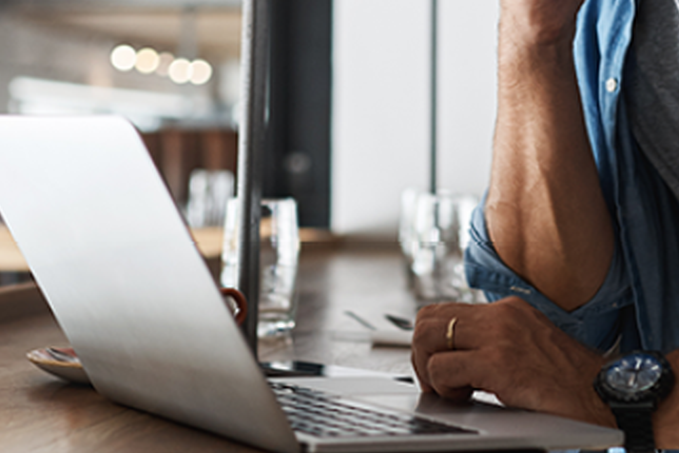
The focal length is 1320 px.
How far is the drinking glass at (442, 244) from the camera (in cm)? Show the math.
Edge pixels: (438, 192), (438, 299)
Actual size ≈ 16.7 cm
Size in pixels = 299 − 192 = 107 px
Depth = focal length × actual size / size in pixels = 1320 × 16.7 / 107 = 206.0 cm
